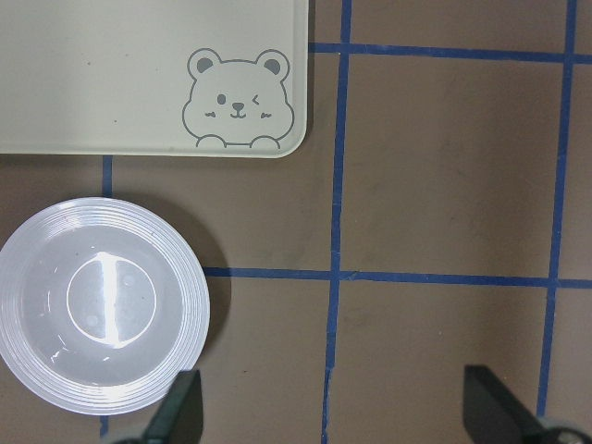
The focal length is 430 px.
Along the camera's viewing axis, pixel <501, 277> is 0.469 metres out.
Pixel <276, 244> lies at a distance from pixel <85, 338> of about 0.227 metres.
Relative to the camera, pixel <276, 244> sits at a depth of 0.464 metres.
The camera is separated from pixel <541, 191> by 0.462 metres.
